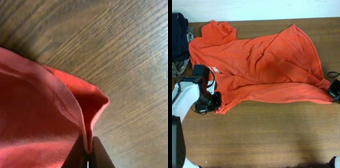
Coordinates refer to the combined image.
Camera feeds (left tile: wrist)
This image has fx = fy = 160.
From the lens, the pinched hem @ (79, 110) is about 11 cm away.
From the lens, the point at (40, 72) is about 10 cm away.
From the lens, the point at (142, 132) is about 12 cm away.
From the lens, the point at (83, 157) is about 7 cm away.
From the lens, the point at (69, 71) is about 10 cm away.
From the lens, the point at (38, 25) is about 9 cm away.
From the viewpoint of this photo, the point at (129, 150) is 13 cm away.
